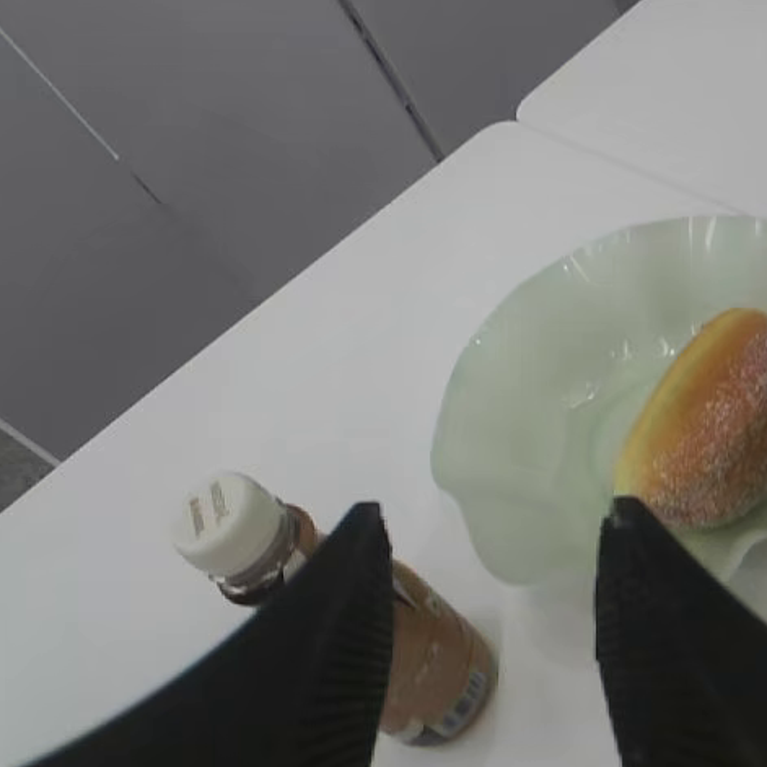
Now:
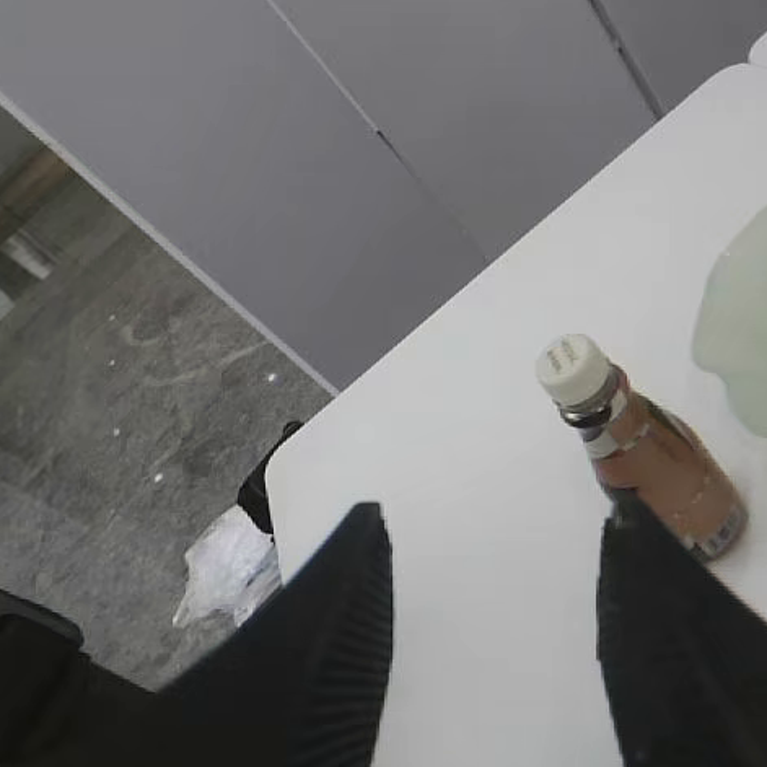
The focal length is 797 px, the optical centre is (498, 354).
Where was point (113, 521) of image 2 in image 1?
out of view
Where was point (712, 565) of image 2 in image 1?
[447, 750]
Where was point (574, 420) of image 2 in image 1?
[239, 596]
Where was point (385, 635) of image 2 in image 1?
on the gripper
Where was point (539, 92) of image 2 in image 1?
[313, 138]
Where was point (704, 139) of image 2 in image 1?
[468, 201]
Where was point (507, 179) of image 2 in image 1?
[278, 230]
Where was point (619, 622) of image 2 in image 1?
on the gripper
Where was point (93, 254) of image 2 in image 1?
out of view
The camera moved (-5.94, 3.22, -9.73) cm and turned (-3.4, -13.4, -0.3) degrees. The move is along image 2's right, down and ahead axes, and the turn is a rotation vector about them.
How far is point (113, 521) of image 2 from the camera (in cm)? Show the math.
Match in image 1: out of view, so can't triangulate
Depth by eye ≈ 243.8 cm
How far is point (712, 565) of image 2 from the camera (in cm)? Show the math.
Match in image 1: (447, 750)
Lens distortion: small
Without the rotation = (447, 750) rotated by (3.4, 13.4, 0.3) degrees = (632, 697)
Parallax in y = 697 − 565 = 132 px
Pixels from centre = 697 − 354 = 343 px
Depth = (focal length × move down − pixels from centre × move ahead) ÷ parallax = (797 × 3.22 − 343 × (-9.73)) ÷ 132 = (2566.34 − (-3337.39)) ÷ 132 = 5903.73 ÷ 132 = 44.7 cm
